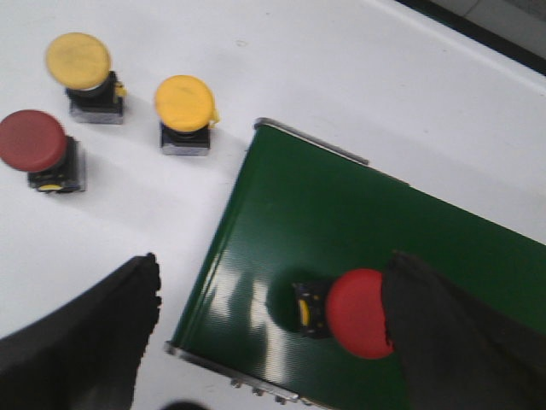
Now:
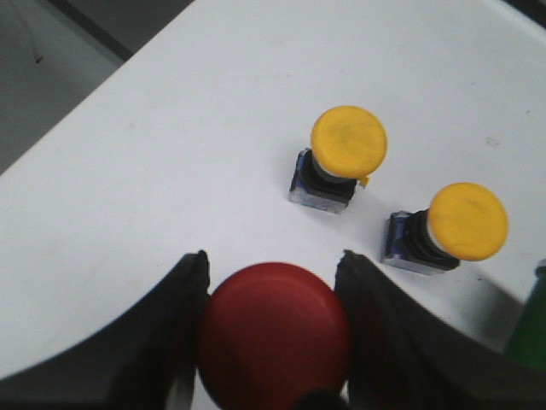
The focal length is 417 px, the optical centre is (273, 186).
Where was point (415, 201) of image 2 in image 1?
hidden
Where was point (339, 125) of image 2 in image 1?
[66, 49]
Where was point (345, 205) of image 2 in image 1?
[120, 114]
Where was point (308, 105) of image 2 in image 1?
hidden
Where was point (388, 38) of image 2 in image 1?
out of view
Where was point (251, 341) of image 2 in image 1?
out of view
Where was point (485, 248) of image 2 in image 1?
[196, 120]
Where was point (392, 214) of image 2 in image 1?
hidden
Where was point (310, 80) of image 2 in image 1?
[78, 15]
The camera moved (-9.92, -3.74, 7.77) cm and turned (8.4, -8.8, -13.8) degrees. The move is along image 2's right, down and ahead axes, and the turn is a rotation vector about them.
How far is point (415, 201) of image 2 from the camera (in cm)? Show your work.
Same point in image 1: hidden, so can't triangulate
Estimated depth ≈ 28.0 cm
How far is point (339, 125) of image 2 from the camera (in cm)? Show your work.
Same point in image 1: (66, 49)
Lens distortion: small
With the camera's turn undone = (66, 49) rotated by (-8.4, 8.8, 13.8) degrees = (174, 86)
Disparity in x = 174 - 339 = -165 px
Pixels from centre = 174 - 273 = -99 px
Depth = (focal length · move right - pixels from centre · move ahead) / disparity = (417 · (-9.92) - (-99) · 7.77) / (-165) = (-4136.64 - (-769.23)) / (-165) = -3367.41 / (-165) = 20.4 cm
